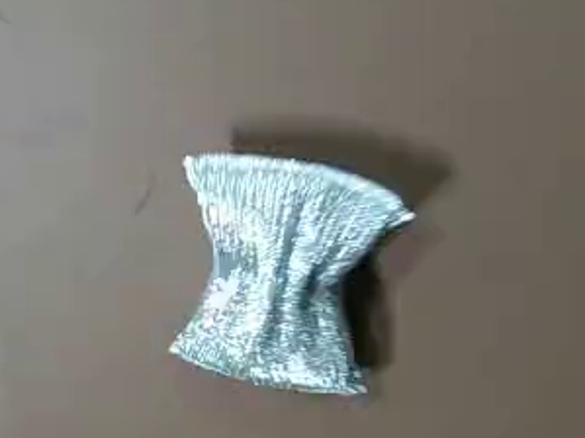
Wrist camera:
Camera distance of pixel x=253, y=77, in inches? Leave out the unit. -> 12.7
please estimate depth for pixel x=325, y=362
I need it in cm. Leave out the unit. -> 36.0
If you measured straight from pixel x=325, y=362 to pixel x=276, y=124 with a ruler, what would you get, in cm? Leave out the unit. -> 11.4
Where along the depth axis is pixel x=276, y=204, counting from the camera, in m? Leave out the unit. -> 0.326
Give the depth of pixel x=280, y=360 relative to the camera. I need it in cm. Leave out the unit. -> 35.9
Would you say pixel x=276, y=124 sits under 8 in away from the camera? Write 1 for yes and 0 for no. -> 0
